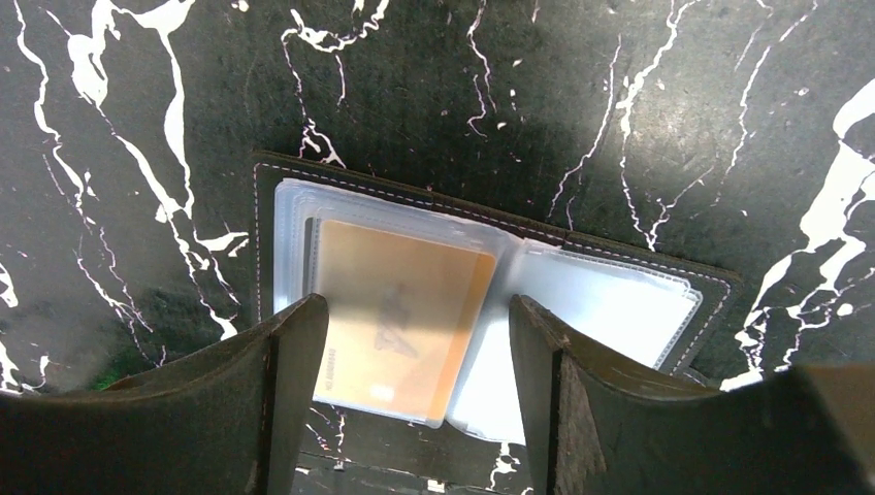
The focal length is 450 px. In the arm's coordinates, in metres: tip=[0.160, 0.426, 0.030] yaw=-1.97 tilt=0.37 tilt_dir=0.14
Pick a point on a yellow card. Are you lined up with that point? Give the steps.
Yellow card: at (402, 284)
Spot straight below the gripper: (417, 298)
Gap right in the picture ~ -0.005 m
Gap up in the picture ~ 0.006 m
Picture right, in the arm's axes = (cos(yaw), sin(yaw)) = (cos(-1.97), sin(-1.97)) = (-0.389, -0.921)
Picture up, in the arm's axes = (-sin(yaw), cos(yaw)) = (0.921, -0.389)
Move = gap right * picture right + gap up * picture up = -0.005 * (-0.389, -0.921) + 0.006 * (0.921, -0.389) = (0.007, 0.002) m
Target = tip + move = (0.160, 0.426) + (0.007, 0.002) = (0.167, 0.428) m
Distance to move = sqrt(0.007**2 + 0.002**2) = 0.007 m
Lined up (within 0.02 m)? 0.007 < 0.02, so yes
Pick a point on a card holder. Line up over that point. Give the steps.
Card holder: at (356, 232)
Spot straight below the gripper: (417, 298)
Gap right in the picture ~ -0.019 m
Gap up in the picture ~ 0.024 m
Picture right, in the arm's axes = (cos(yaw), sin(yaw)) = (cos(-1.97), sin(-1.97)) = (-0.389, -0.921)
Picture up, in the arm's axes = (-sin(yaw), cos(yaw)) = (0.921, -0.389)
Move = gap right * picture right + gap up * picture up = -0.019 * (-0.389, -0.921) + 0.024 * (0.921, -0.389) = (0.029, 0.008) m
Target = tip + move = (0.160, 0.426) + (0.029, 0.008) = (0.189, 0.434) m
Distance to move = sqrt(0.029**2 + 0.008**2) = 0.030 m
Lined up before moving (within 0.02 m)? 0.030 >= 0.02, so no
